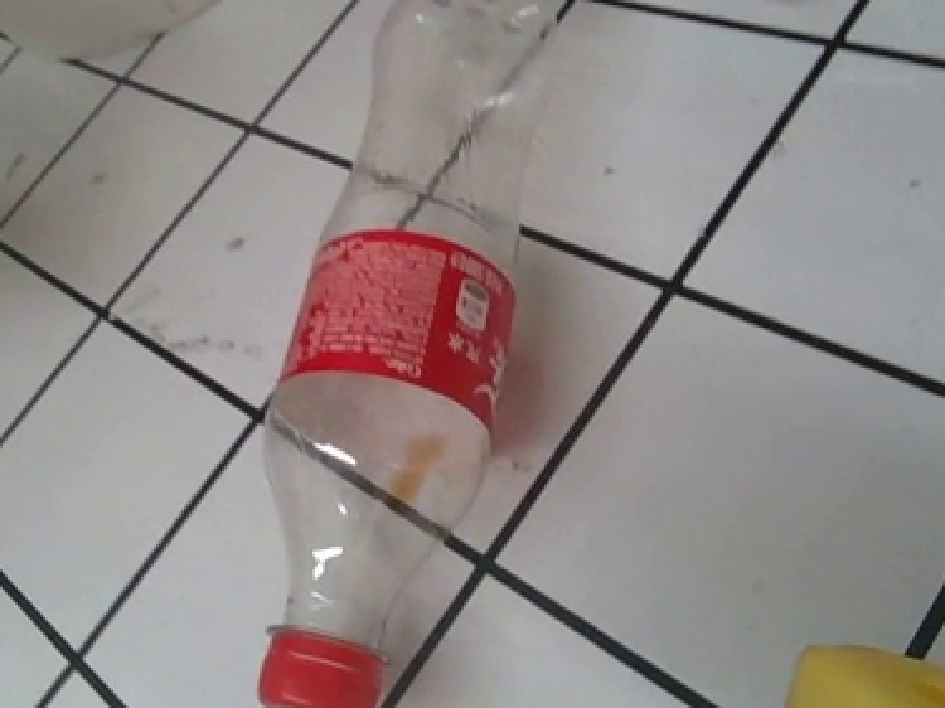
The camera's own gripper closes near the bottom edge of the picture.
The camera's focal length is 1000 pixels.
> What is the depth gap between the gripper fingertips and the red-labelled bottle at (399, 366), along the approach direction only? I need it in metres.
Approximately 0.158 metres
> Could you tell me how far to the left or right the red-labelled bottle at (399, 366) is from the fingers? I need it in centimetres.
1.4 centimetres right
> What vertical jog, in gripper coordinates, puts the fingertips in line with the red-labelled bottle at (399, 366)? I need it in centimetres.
4.8 centimetres down
